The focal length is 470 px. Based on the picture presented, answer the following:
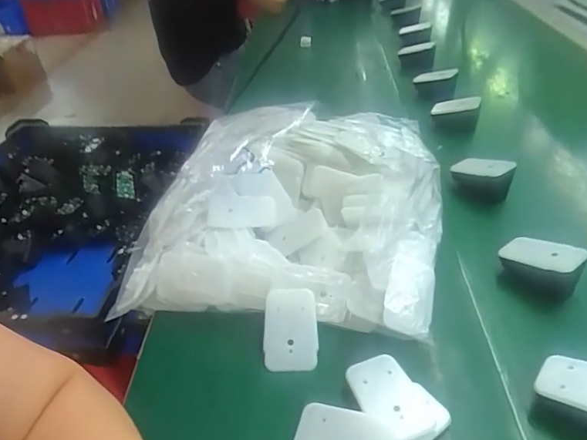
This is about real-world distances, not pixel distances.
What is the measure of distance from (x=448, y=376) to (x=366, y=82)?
61.0 centimetres

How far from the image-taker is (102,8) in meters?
2.22

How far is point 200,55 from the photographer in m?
1.28

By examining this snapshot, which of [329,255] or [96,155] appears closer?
[329,255]

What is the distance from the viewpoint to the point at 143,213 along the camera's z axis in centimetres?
78.4

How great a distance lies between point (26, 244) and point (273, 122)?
19.45 inches

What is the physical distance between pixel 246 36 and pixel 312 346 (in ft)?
3.28

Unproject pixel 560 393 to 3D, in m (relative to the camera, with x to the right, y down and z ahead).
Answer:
(0.187, 0.121, 0.332)

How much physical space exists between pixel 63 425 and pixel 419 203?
1.073ft

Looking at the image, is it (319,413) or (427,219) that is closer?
(319,413)

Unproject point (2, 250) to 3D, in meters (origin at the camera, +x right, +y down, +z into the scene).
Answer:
(-0.456, 0.047, 0.733)

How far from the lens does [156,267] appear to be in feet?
1.42

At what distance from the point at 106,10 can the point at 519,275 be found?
91.85 inches

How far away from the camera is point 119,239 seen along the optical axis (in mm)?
767

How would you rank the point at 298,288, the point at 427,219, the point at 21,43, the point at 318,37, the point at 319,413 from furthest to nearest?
1. the point at 21,43
2. the point at 318,37
3. the point at 427,219
4. the point at 298,288
5. the point at 319,413

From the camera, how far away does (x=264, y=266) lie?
0.41 m

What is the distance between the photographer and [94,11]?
87.14 inches

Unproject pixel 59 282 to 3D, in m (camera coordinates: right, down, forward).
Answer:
(-0.375, 0.100, 0.748)

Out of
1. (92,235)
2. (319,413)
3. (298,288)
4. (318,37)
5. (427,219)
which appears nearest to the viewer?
(319,413)

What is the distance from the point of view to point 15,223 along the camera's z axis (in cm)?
76.8

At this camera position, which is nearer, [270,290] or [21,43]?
[270,290]

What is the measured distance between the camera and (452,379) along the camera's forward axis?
373 millimetres

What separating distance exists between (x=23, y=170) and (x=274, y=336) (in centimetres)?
70.2
